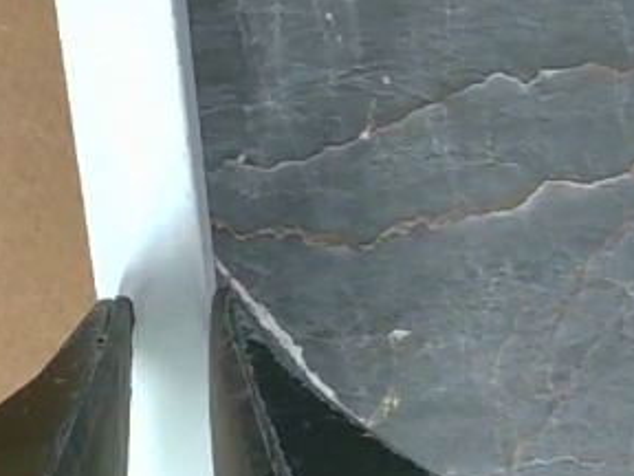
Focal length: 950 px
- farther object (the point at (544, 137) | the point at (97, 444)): The point at (544, 137)
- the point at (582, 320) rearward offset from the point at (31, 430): 98 millimeters
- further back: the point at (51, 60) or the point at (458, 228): The point at (458, 228)
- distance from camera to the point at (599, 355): 189 millimeters
